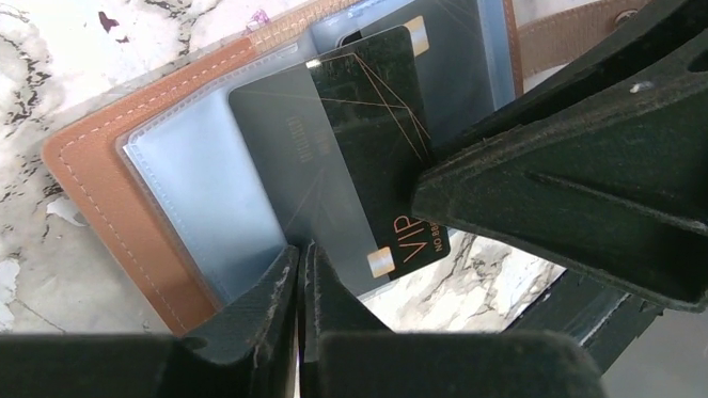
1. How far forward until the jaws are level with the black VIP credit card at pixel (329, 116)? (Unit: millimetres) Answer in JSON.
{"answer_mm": 23}
